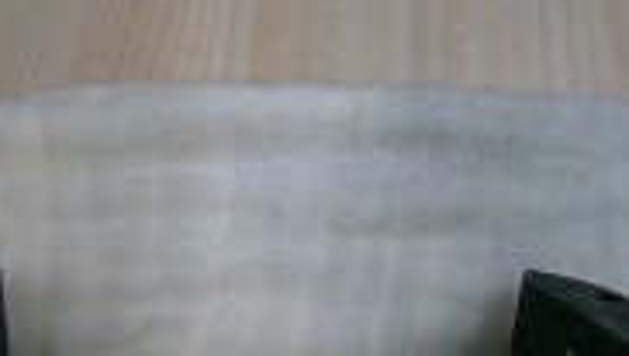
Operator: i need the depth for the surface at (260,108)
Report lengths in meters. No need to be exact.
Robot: It's roughly 0.13 m from the lens.
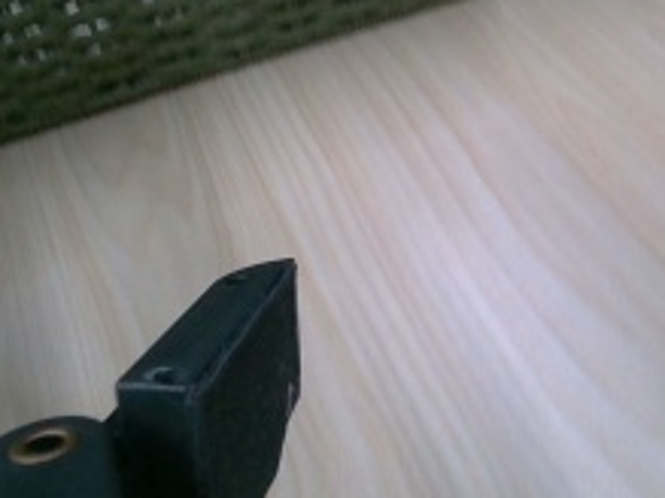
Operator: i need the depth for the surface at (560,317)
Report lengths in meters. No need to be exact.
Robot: It's roughly 0.22 m from the lens.
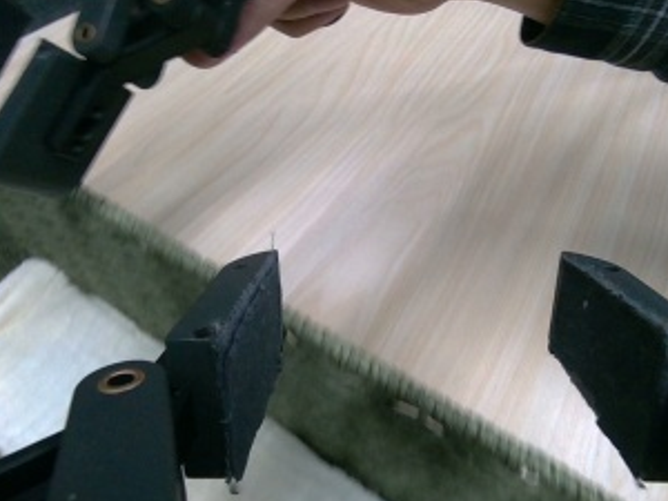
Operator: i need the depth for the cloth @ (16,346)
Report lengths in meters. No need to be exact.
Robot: It's roughly 0.27 m from the lens.
